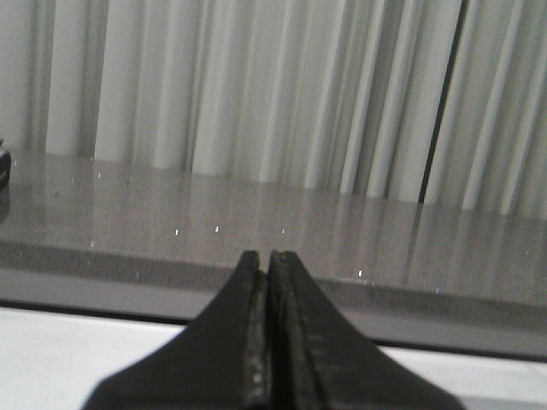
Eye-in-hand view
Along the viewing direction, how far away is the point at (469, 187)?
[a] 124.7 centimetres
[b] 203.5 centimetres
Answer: a
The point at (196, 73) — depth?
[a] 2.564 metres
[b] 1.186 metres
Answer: b
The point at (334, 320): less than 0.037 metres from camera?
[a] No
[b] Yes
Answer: a
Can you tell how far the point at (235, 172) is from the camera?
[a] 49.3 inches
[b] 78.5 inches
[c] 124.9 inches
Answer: a
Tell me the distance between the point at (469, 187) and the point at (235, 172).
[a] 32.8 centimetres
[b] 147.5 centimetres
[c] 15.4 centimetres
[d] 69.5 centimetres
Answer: d
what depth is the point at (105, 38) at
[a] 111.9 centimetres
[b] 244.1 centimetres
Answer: a
